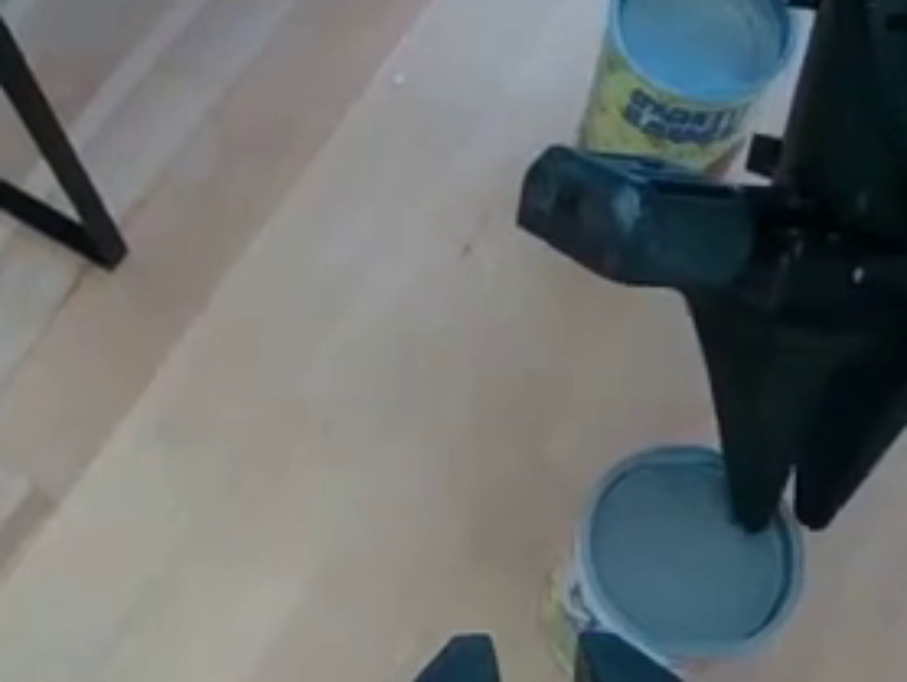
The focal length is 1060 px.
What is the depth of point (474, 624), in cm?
38.3
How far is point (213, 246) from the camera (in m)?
0.42
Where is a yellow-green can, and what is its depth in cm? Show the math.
Location: (696, 50)
Edge pixels: (609, 35), (774, 74)
Apparent size = sqrt((774 - 609)^2 + (74 - 35)^2) = 170 px
True size ≈ 5.7 cm
Depth = focal length * true size / apparent size = 1060 * 5.7 / 170 = 35.5 cm
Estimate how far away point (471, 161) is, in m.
0.43
